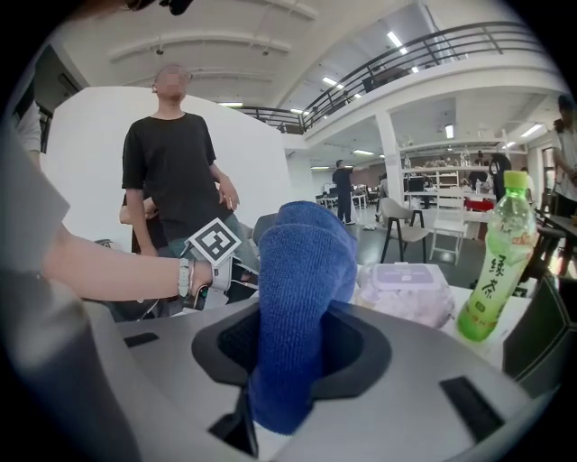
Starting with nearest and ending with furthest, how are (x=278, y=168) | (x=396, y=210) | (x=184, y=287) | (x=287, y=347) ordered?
1. (x=287, y=347)
2. (x=184, y=287)
3. (x=396, y=210)
4. (x=278, y=168)

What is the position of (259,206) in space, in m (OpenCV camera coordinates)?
(-0.435, -0.339, 1.809)

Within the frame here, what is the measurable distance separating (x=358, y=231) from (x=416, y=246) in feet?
4.307

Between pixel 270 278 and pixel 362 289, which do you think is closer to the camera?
pixel 270 278

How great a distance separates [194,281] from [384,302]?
30.6cm

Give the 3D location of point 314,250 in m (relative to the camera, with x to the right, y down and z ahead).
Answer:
(0.014, 0.012, 0.082)

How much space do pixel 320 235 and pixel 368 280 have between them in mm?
169

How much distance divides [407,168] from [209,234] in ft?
10.335

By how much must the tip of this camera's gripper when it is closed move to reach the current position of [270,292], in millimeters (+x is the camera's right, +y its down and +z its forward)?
(-6, -14, -25)

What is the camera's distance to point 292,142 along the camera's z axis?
3488mm

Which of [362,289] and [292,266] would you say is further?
[362,289]

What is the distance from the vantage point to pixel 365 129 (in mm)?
2724

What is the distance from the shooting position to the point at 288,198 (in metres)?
2.040

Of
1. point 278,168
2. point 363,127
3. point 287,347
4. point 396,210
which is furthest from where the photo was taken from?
point 363,127

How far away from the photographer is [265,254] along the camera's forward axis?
9.0 centimetres

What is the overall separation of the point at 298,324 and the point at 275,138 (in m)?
2.268

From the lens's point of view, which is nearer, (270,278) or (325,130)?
(270,278)

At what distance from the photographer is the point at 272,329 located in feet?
0.255

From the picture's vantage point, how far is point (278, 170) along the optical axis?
1878 mm

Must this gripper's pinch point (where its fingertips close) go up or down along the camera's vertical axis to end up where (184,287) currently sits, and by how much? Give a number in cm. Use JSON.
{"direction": "down", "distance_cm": 4.1}

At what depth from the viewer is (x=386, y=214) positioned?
4.102ft

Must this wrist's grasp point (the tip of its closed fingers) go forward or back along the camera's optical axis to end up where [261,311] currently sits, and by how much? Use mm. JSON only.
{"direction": "back", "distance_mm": 25}

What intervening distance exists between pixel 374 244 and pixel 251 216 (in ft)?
6.542

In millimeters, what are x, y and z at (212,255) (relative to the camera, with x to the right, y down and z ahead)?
(-126, 40, 198)

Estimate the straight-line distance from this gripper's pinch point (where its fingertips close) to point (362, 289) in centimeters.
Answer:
15.4

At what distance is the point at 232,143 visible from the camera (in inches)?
58.60

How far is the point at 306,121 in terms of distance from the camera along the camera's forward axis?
3.822m
